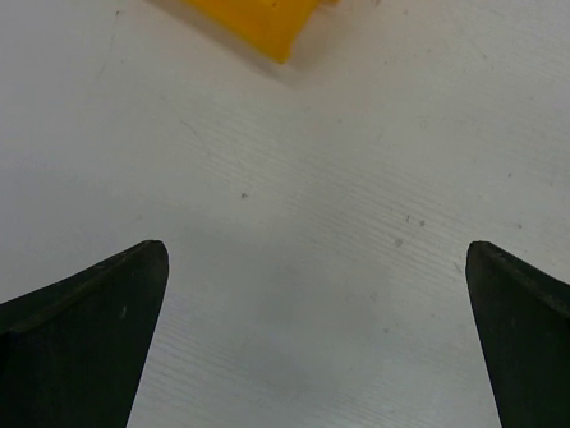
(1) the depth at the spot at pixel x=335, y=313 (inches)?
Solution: The z-distance from the camera to the spot at pixel x=335, y=313 is 10.2 in.
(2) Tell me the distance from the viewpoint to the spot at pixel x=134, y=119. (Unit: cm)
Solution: In camera coordinates, the spot at pixel x=134, y=119 has a depth of 27.5 cm.
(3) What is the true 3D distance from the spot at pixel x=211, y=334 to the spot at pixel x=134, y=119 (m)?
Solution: The spot at pixel x=134, y=119 lies at a distance from the spot at pixel x=211, y=334 of about 0.121 m.
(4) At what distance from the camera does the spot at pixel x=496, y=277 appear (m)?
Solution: In camera coordinates, the spot at pixel x=496, y=277 has a depth of 0.118 m.
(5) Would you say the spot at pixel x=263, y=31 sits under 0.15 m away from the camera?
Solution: No.
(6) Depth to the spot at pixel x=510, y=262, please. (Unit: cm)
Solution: In this image, the depth of the spot at pixel x=510, y=262 is roughly 11.5 cm.
